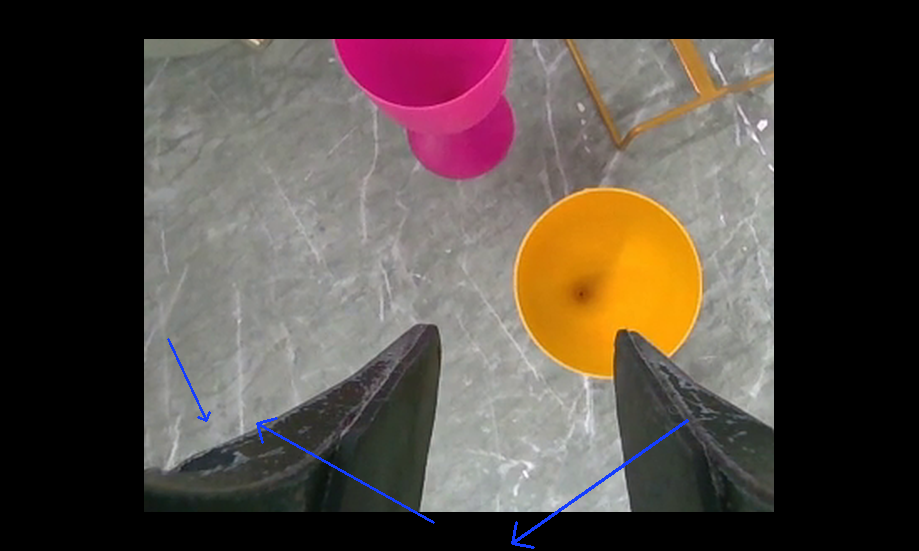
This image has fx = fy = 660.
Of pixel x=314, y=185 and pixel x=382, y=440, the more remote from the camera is pixel x=314, y=185.
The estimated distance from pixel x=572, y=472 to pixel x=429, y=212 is 0.20 m.
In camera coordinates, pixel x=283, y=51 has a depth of 0.48 m.
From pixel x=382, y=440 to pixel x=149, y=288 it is 0.43 m.
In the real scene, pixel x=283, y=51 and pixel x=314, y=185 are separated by 0.10 m, point to point.
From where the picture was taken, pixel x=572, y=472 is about 0.44 m away.
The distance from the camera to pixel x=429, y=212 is 0.46 m.
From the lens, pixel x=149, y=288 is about 0.48 m away.
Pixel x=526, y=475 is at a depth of 0.44 m.
